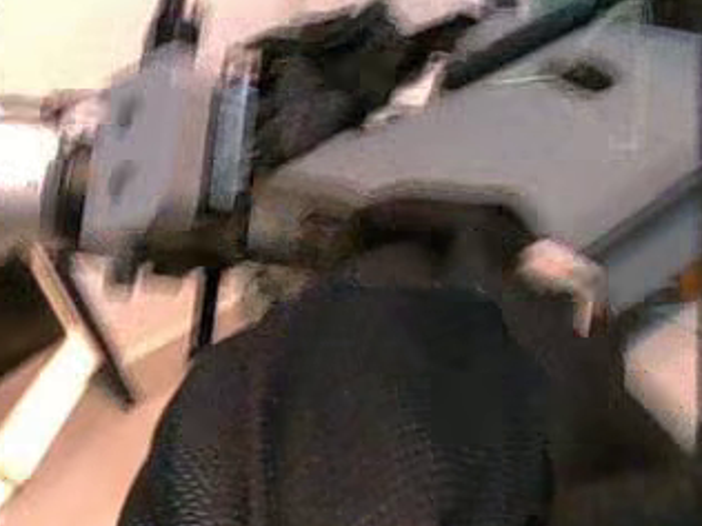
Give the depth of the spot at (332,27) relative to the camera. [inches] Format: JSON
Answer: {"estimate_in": 47.9}
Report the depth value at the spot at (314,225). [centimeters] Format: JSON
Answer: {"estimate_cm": 29.1}
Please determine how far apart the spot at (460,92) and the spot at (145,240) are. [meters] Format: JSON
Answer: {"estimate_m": 0.992}
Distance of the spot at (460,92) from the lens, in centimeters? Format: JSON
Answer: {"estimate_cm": 123.9}
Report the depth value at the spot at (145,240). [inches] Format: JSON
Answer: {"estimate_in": 11.5}
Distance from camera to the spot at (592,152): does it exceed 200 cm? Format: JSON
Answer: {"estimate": false}
